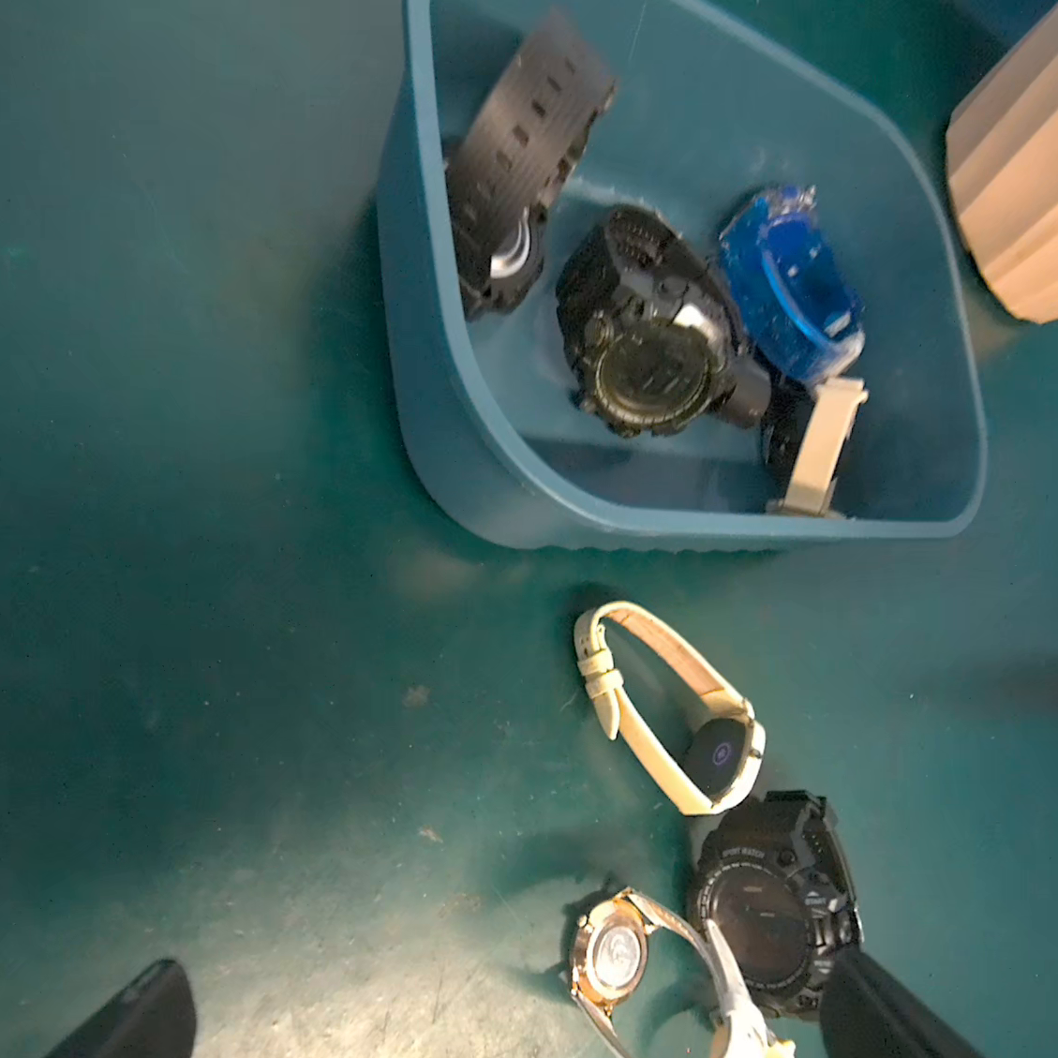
How about the cream watch at (x=710, y=782), does it exceed 6 centimeters across? Reply YES or NO.
Answer: NO
How long is the cream watch at (x=710, y=782) at its longest point?
Answer: 7.8 centimeters
